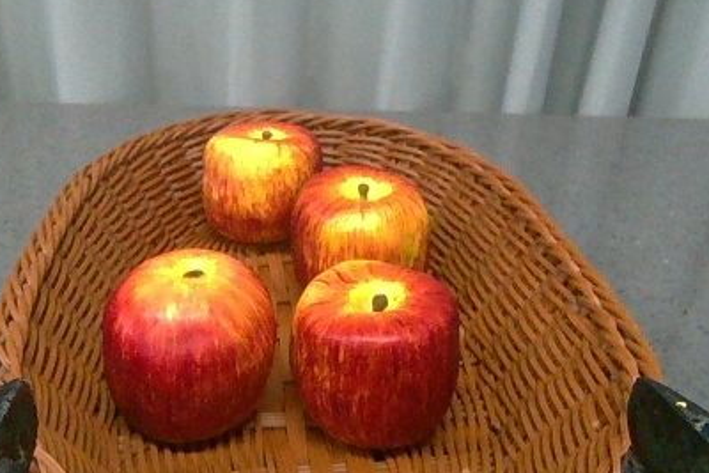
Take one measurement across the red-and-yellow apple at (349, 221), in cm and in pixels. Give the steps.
Actual size ≈ 6.4 cm
Endpoints: (292, 230), (425, 210)
Apparent size = √((425 − 292)² + (230 − 210)²) = 134 px
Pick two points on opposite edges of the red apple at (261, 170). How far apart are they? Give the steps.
Actual size ≈ 6.8 cm
Endpoints: (261, 123), (261, 241)
Apparent size = 241 − 123 = 118 px
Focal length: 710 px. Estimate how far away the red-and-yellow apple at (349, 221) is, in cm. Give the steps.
Depth = focal length × actual size / apparent size = 710 × 6.4 / 134 = 33.9 cm
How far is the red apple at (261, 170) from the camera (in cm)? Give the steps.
Depth = focal length × actual size / apparent size = 710 × 6.8 / 118 = 40.9 cm
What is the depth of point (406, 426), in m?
0.260
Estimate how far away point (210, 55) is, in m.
0.673
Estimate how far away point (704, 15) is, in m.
0.630
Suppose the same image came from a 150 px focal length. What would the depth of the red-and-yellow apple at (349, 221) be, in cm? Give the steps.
Depth = focal length × actual size / apparent size = 150 × 6.4 / 134 = 7.2 cm
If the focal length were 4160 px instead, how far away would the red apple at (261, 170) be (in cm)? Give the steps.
Depth = focal length × actual size / apparent size = 4160 × 6.8 / 118 = 239.7 cm
